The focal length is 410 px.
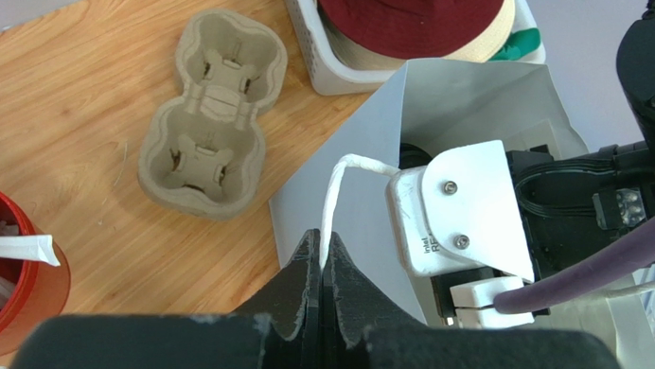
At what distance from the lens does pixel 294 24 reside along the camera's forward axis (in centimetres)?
50.5

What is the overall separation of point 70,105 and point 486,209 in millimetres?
399

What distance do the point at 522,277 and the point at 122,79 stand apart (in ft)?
1.366

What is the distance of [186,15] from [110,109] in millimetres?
149

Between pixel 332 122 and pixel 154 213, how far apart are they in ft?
0.765

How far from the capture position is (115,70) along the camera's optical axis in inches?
16.47

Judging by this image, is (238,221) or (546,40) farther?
(546,40)

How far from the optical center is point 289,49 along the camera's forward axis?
0.511 m

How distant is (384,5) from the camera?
0.414 m

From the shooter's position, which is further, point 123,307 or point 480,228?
point 123,307

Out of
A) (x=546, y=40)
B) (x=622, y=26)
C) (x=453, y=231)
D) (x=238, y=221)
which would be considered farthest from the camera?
(x=546, y=40)

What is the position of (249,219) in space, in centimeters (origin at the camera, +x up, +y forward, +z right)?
(-3.6, 42.7, -8.2)

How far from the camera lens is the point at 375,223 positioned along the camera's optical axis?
8.08 inches

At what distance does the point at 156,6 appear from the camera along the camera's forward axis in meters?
0.460

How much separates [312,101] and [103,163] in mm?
243

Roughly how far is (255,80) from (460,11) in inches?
9.10

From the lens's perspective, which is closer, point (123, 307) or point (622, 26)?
point (123, 307)

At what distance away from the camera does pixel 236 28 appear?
42.3 cm

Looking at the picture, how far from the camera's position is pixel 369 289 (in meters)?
0.090

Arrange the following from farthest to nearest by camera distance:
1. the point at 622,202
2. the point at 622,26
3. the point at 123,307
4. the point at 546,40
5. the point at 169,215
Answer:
the point at 546,40, the point at 622,26, the point at 169,215, the point at 123,307, the point at 622,202

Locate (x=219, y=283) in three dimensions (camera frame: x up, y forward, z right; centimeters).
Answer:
(-9.6, 39.5, -10.6)

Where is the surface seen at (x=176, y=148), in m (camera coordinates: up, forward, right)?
(0.035, 0.390, -0.145)

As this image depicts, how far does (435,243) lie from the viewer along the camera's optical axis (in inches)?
5.90
